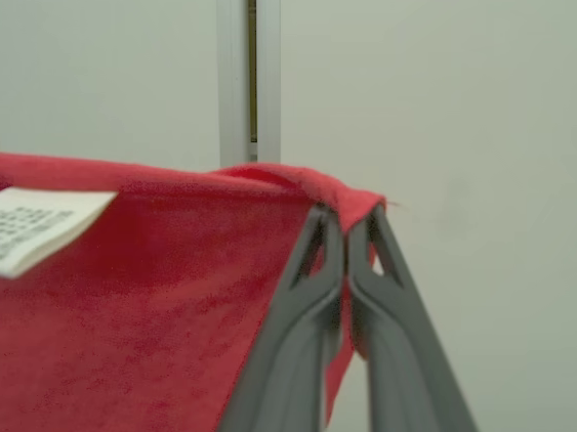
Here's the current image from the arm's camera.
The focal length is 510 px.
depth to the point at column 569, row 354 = 59cm.
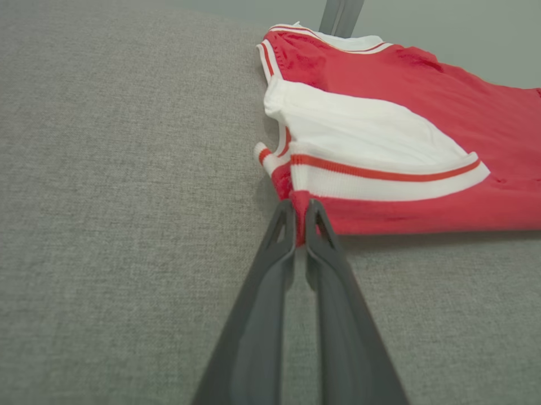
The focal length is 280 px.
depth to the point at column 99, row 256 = 12cm.
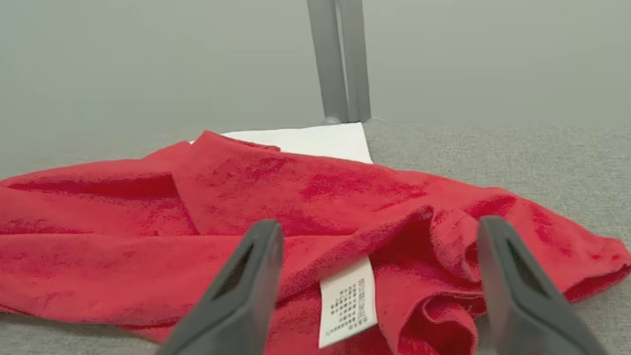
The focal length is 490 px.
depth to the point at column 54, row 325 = 26cm.
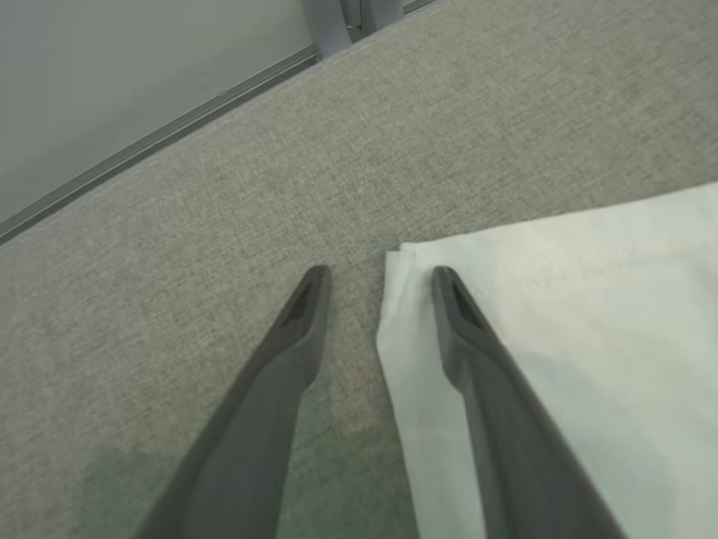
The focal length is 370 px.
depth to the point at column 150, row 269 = 11cm.
